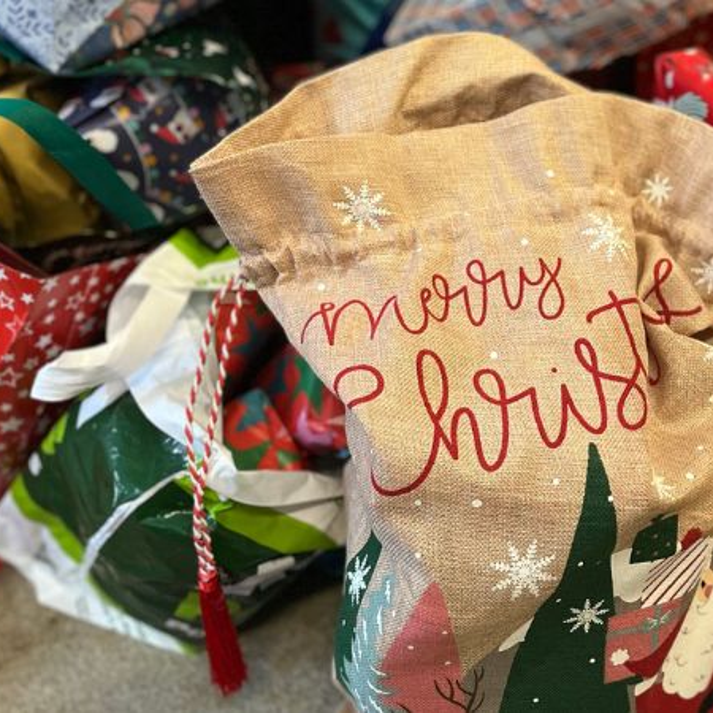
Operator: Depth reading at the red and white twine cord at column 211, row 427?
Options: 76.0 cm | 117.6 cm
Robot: 117.6 cm
